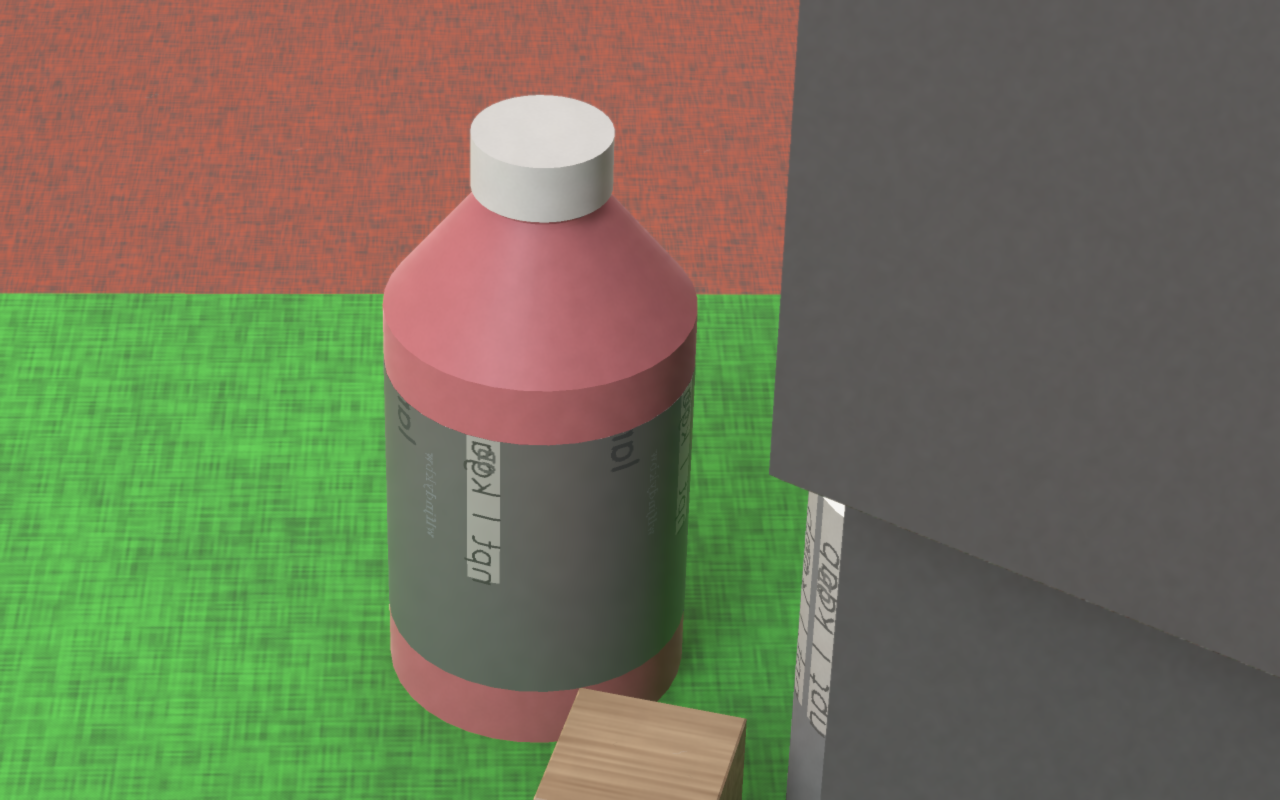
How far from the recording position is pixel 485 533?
665mm

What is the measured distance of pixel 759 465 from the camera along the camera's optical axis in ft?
2.58

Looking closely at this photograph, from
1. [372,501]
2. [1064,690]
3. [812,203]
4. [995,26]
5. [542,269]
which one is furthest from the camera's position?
[372,501]

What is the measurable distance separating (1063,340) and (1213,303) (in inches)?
0.85

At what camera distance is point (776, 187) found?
2442mm

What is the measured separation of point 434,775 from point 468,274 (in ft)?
0.38

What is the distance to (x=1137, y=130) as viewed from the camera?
35.4 cm

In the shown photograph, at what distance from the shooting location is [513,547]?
0.67 m

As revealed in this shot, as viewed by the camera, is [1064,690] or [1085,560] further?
[1064,690]

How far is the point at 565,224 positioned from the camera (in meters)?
0.64

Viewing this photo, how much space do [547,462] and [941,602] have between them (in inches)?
8.79

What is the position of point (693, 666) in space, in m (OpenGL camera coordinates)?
(0.012, -0.062, -0.721)

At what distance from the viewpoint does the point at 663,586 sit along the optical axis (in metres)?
0.69

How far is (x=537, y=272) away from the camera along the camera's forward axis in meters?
0.64

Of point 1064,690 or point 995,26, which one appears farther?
point 1064,690

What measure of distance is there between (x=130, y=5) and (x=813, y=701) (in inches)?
83.45

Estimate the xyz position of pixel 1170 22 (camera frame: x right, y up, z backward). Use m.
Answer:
(0.059, 0.042, -0.345)
